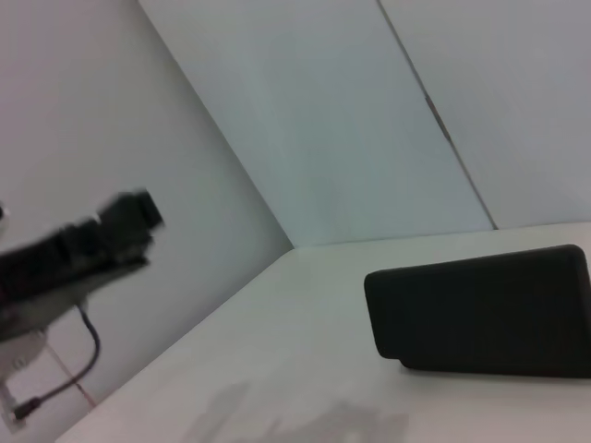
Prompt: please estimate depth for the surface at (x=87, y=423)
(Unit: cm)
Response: Around 71.5 cm.

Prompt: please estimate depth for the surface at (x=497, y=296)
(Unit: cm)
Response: Around 36.0 cm.

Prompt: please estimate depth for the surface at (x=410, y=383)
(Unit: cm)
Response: Around 42.8 cm.

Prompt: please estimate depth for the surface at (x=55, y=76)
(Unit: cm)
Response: Around 77.6 cm.

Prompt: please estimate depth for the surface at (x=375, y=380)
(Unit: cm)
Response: Around 45.6 cm.

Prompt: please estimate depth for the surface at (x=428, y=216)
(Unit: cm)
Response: Around 65.4 cm.

